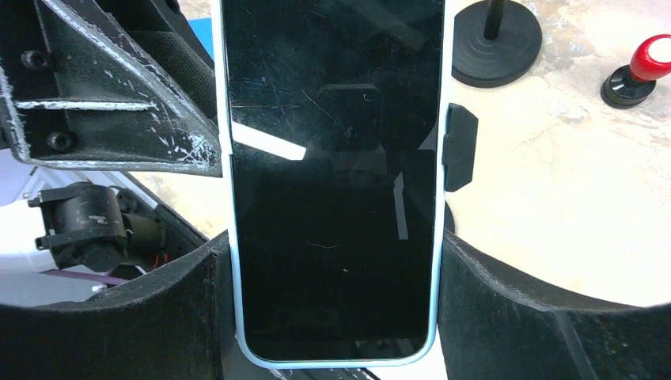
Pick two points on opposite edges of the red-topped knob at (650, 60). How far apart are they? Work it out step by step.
True span ≈ 3.7 cm
Edge pixels: (650, 37), (650, 80)
Span in the image = 80 - 37 = 43 px
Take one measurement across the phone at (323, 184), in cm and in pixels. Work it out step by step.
True span ≈ 6.8 cm
Edge pixels: (231, 184), (443, 184)
Span in the image = 443 - 231 = 212 px
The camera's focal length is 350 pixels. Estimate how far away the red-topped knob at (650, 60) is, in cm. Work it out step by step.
Depth = focal length · true span / span in the image = 350 · 3.7 / 43 = 30.1 cm
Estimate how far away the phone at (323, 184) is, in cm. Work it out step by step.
Depth = focal length · true span / span in the image = 350 · 6.8 / 212 = 11.2 cm
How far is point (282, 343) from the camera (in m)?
0.118
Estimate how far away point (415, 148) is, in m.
0.108
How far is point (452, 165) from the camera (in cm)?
11.1
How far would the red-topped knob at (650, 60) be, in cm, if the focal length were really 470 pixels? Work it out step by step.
Depth = focal length · true span / span in the image = 470 · 3.7 / 43 = 40.4 cm
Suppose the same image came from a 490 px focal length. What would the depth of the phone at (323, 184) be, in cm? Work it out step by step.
Depth = focal length · true span / span in the image = 490 · 6.8 / 212 = 15.7 cm
